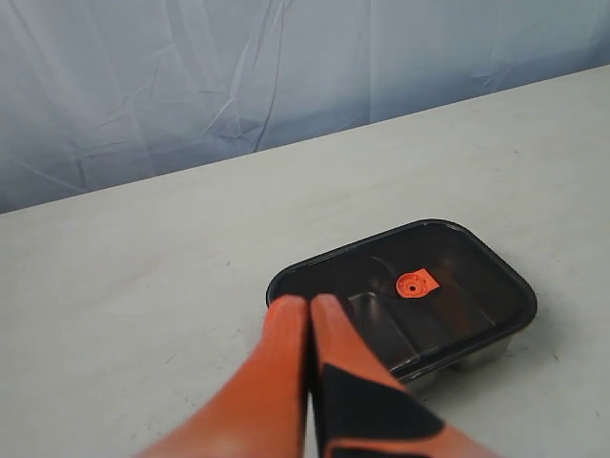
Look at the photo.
Input: Determine the additional camera distance of the spot at column 117, row 378 over the spot at column 314, row 322. A rough figure will do.
Output: 36 centimeters
Input: Of the spot at column 218, row 244 and the spot at column 437, row 317, which is a longer way from the camera?
Output: the spot at column 218, row 244
Input: Estimate the distance between the camera and the spot at column 37, row 417. A rough figure will do.
Output: 44 centimeters
